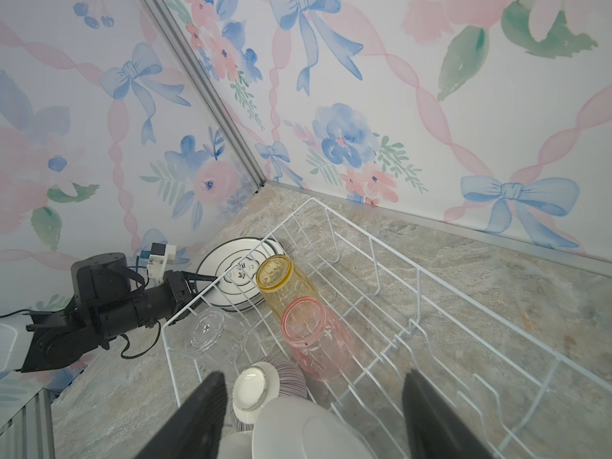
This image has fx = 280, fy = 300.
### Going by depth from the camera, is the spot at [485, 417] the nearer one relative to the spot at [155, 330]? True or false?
True

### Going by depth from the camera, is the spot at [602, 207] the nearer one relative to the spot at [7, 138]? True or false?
True

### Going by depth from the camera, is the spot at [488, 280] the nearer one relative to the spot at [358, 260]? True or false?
True

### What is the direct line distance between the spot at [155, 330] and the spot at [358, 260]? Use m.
~0.471m

